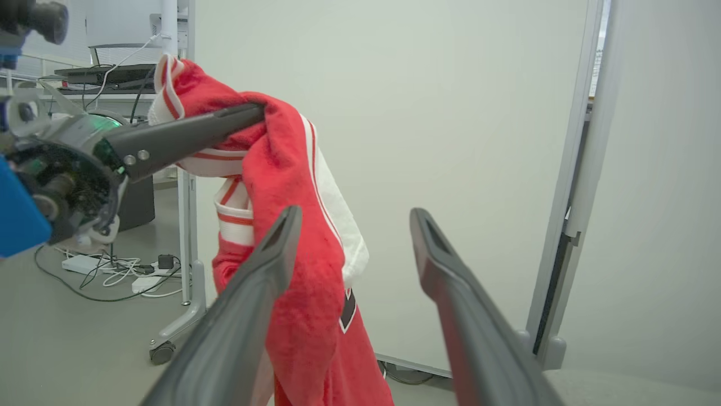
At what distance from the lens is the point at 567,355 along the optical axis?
2.089ft

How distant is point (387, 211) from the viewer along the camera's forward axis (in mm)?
691

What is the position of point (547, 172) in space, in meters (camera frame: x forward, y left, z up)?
(0.582, -0.406, 0.063)

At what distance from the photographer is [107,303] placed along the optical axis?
99.7 cm

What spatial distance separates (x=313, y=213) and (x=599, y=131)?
26.40 inches

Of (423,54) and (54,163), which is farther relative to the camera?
(423,54)

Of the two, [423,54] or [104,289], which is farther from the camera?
[104,289]

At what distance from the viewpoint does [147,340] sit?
0.842 meters

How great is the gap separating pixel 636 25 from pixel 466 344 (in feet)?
2.490

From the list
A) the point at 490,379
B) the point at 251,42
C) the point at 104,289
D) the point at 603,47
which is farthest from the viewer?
the point at 104,289

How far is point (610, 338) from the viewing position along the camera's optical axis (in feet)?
1.976

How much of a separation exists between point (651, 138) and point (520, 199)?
0.879 ft

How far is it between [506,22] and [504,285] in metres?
0.577

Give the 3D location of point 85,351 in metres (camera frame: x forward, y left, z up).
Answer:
(0.765, 0.802, -0.440)

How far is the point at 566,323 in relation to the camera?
0.625 m

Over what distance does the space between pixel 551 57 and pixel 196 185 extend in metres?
0.961

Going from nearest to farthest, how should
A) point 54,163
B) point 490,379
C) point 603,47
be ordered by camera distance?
point 490,379
point 54,163
point 603,47

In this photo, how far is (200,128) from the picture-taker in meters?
0.135

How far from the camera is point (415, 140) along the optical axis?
0.642 metres

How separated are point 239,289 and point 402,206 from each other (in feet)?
2.038

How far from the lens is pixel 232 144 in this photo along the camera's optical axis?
148 mm

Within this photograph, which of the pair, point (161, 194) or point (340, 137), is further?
point (161, 194)

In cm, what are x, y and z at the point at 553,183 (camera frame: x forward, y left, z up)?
(58.2, -42.2, 4.0)
